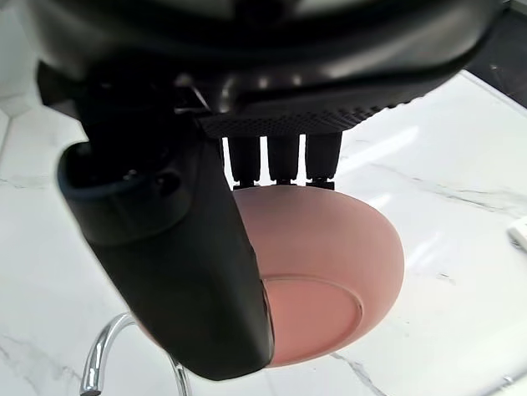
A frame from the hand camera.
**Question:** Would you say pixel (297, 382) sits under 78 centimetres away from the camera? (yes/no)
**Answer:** yes

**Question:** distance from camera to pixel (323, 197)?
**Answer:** Approximately 10.1 centimetres.

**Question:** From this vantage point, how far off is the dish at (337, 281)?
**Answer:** About 9.8 centimetres.

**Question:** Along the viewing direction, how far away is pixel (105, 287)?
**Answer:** Depth: 58.5 centimetres.

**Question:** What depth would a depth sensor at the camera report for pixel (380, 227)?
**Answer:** The camera is 11.0 centimetres from pixel (380, 227).

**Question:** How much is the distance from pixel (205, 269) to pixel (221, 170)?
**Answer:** Somewhere around 2.3 centimetres.

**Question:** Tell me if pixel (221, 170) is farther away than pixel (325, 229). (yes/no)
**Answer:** no

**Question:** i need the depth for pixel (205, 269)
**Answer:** Close to 5.7 centimetres.

